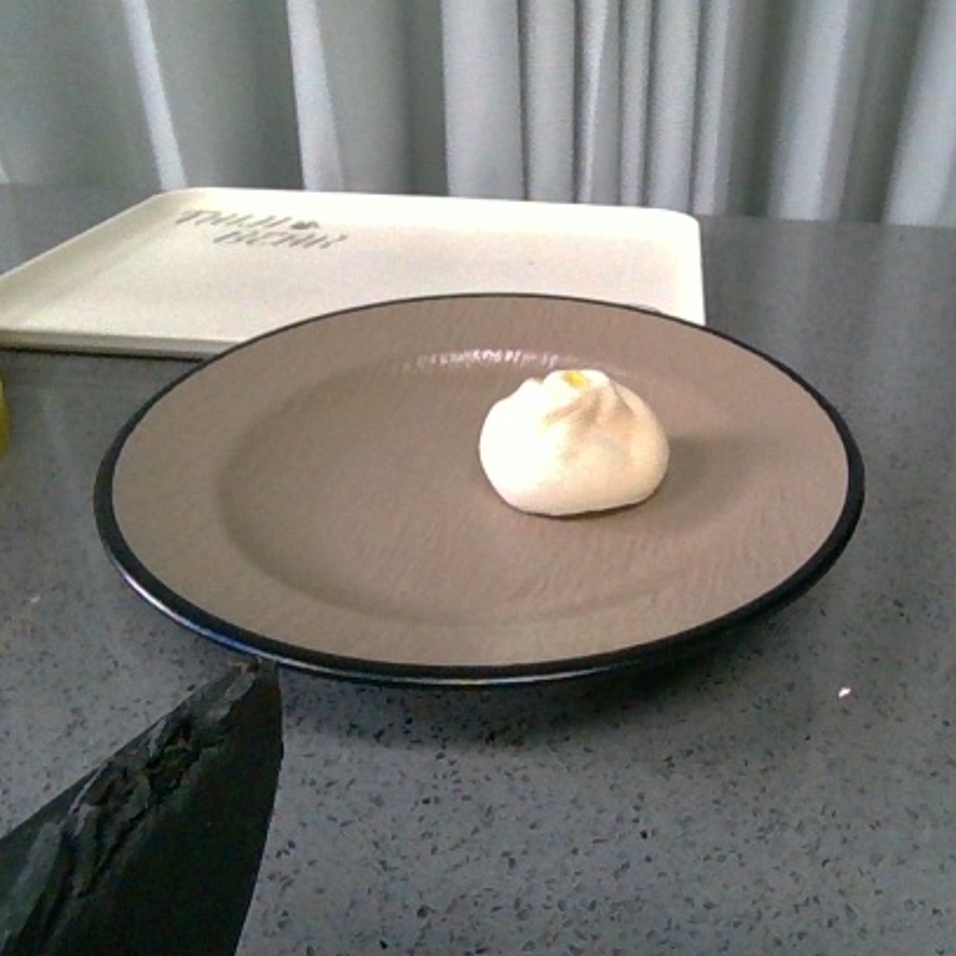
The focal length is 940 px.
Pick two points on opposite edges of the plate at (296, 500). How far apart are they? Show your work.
True size ≈ 21.0 cm
Opposite edges: (97, 489), (861, 489)
Size in the image = 861 - 97 = 764 px
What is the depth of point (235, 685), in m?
0.091
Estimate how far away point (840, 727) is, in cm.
24.7
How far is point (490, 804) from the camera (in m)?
0.223
